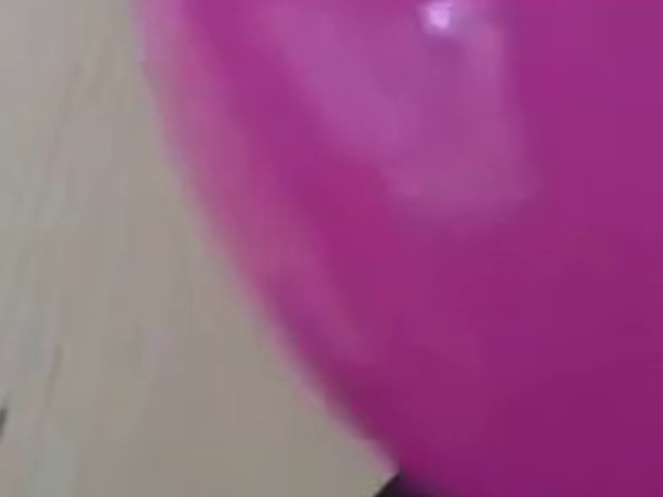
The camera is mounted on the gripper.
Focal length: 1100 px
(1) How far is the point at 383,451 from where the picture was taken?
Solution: 15.5 cm, roughly.
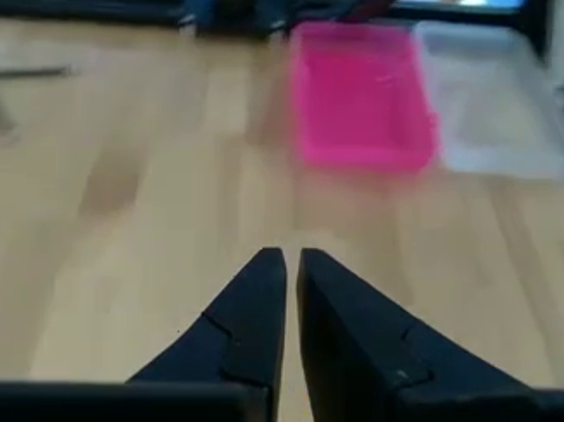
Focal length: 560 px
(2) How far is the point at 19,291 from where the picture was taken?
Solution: 42.1 cm, roughly.
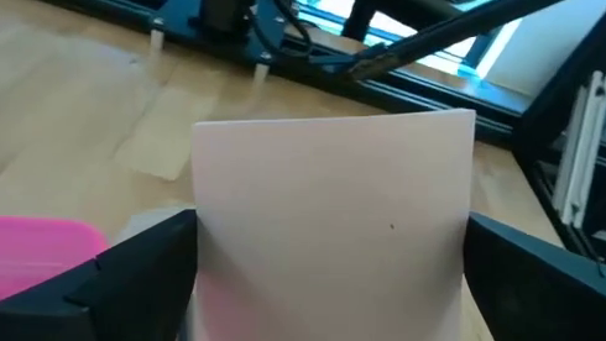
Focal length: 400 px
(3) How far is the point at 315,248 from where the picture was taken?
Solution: 9.4 cm, roughly.
